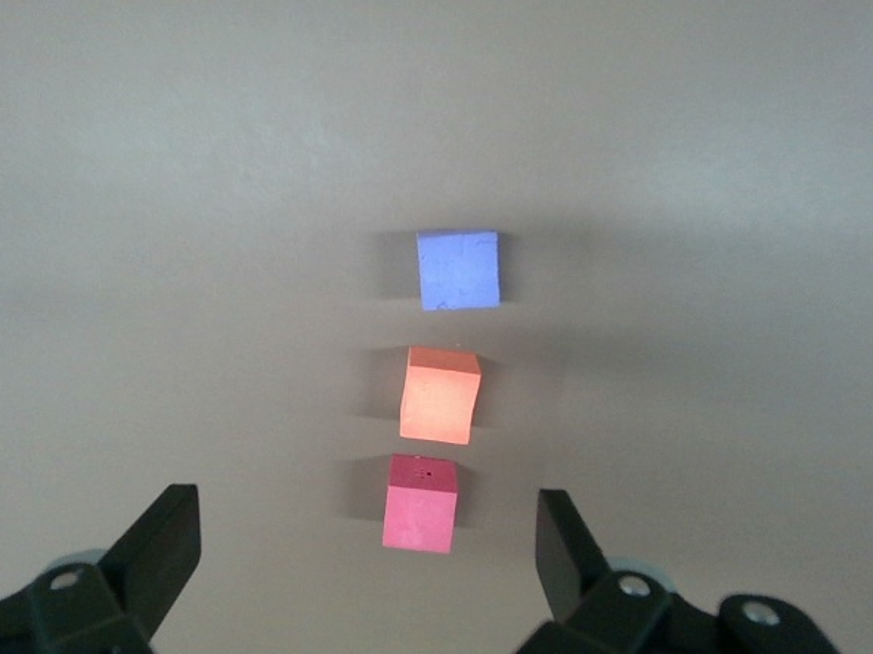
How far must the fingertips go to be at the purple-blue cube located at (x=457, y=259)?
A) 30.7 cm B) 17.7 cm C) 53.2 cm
A)
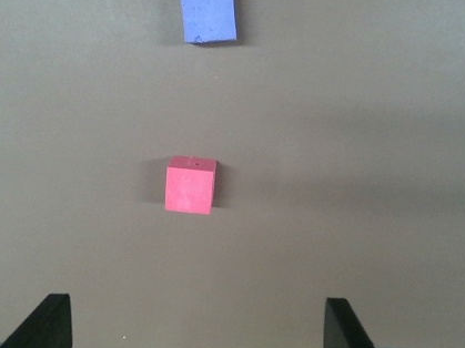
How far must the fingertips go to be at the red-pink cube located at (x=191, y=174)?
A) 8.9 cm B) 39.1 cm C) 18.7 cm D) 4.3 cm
B)
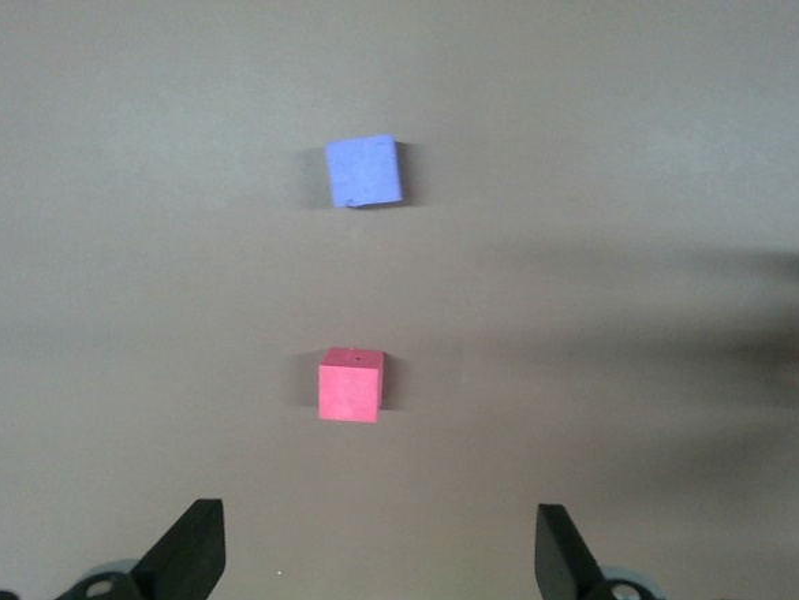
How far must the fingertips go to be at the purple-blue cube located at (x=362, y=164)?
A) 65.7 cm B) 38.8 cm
B)
